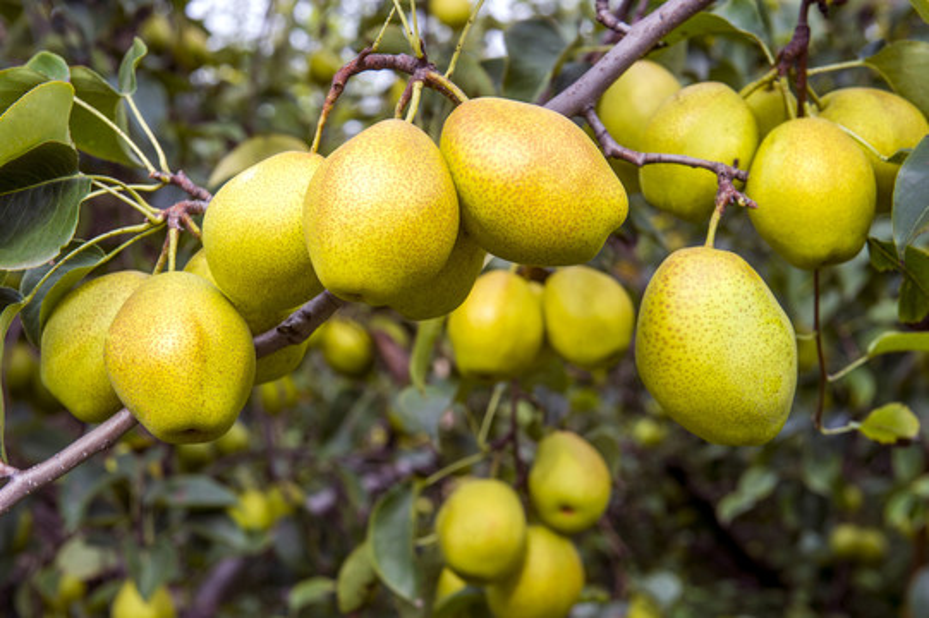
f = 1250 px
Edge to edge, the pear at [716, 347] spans 6.9 cm.
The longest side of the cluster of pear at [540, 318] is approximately 10.9 cm.
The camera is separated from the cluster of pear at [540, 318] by 74.3 cm.
